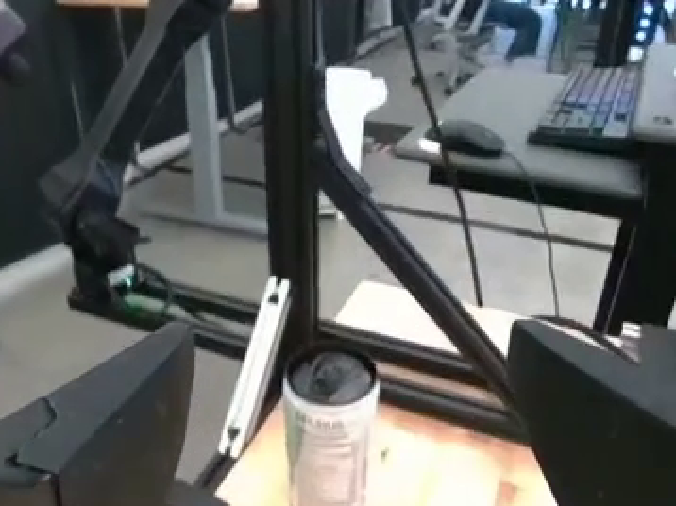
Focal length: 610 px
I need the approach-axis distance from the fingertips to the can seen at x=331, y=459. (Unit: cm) 19.1 cm.
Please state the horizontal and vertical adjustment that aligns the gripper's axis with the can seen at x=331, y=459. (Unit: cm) Right: 0.7 cm and down: 18.9 cm.
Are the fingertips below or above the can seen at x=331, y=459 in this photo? Above.
